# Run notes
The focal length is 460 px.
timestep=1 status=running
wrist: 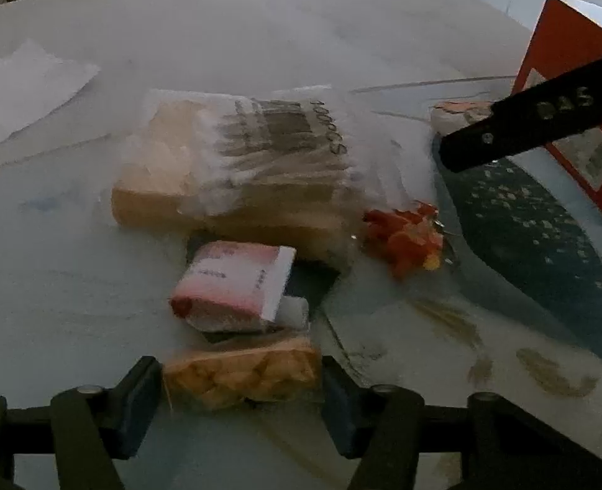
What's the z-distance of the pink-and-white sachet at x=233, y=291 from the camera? 6.6 inches
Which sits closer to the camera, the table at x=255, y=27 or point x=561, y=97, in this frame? point x=561, y=97
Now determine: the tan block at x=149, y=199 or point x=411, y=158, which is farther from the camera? point x=411, y=158
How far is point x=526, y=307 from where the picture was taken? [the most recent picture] 8.6 inches
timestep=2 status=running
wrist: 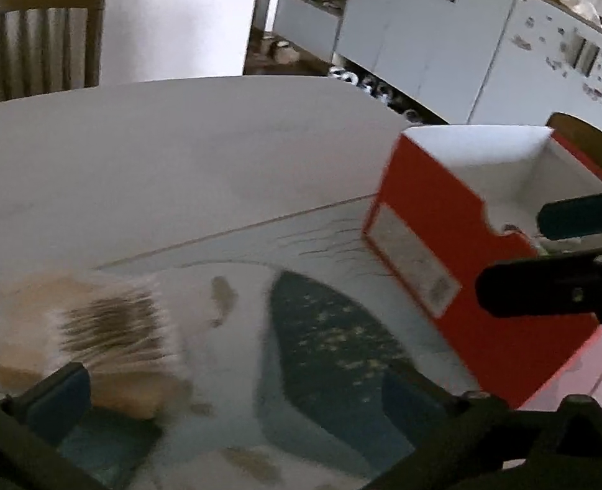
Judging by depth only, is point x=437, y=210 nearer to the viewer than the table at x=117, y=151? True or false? true
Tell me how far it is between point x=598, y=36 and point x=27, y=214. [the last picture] 81.5 inches
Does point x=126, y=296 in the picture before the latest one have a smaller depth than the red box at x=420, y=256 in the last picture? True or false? true
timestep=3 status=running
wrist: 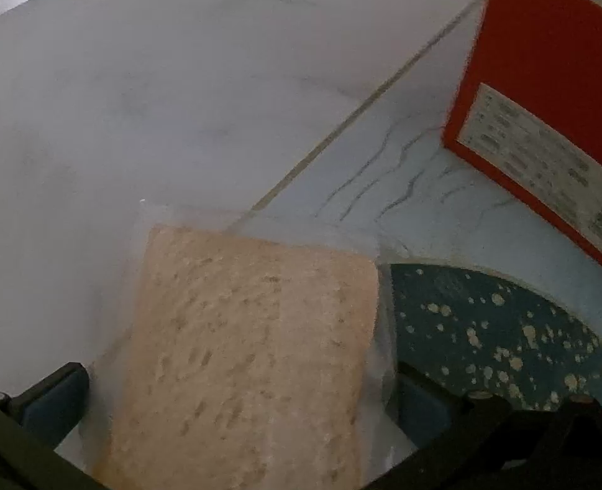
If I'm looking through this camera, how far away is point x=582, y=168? 7.4 inches
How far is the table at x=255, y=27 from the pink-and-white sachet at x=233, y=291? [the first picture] 11.6 inches
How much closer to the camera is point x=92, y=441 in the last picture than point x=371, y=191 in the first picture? 2.9 inches
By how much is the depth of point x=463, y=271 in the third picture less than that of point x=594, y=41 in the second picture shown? 52.4 inches
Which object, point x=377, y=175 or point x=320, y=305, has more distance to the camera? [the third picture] point x=377, y=175
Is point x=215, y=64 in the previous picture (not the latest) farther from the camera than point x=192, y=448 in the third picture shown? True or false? true
